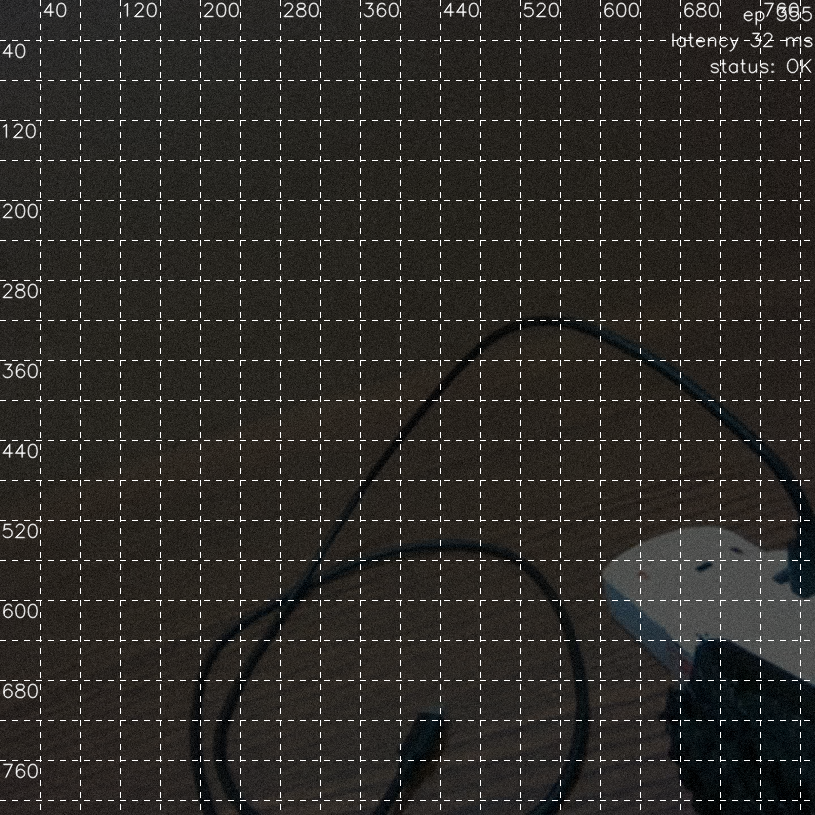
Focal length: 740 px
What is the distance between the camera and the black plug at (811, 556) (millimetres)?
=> 239 millimeters
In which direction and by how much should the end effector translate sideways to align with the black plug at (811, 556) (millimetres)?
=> right: 156 millimeters
